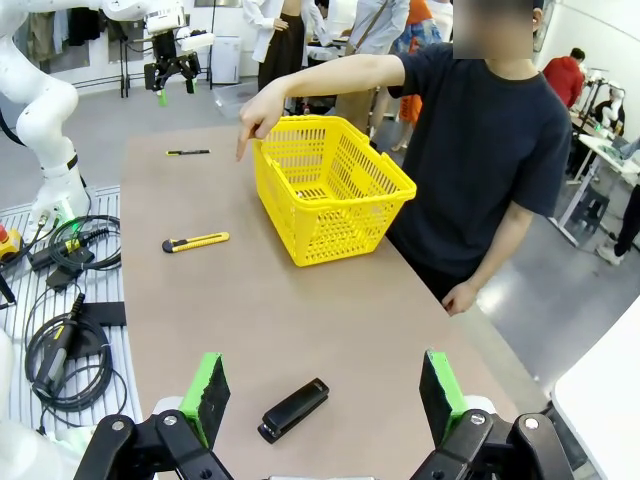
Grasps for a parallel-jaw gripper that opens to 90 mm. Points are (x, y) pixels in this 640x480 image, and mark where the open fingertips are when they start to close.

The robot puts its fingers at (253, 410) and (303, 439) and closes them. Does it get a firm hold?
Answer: Yes

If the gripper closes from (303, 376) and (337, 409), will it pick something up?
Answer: No

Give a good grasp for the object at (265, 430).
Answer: [[278, 394], [312, 430]]

